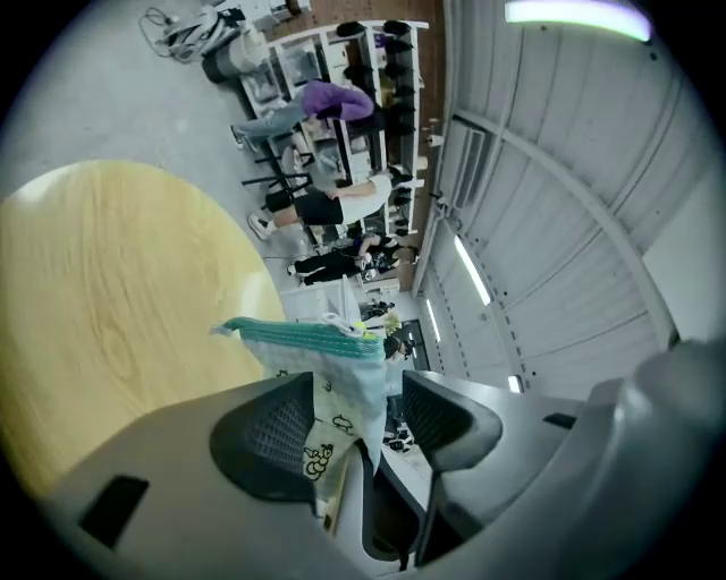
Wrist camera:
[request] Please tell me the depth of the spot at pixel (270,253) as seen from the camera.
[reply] about 173.0 cm
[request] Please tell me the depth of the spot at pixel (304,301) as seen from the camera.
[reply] about 143.4 cm
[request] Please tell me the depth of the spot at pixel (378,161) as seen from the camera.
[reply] about 206.7 cm
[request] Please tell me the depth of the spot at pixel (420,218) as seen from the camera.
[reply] about 352.0 cm
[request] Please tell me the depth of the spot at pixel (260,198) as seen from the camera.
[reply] about 155.2 cm
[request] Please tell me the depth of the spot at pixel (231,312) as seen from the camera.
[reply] about 29.0 cm
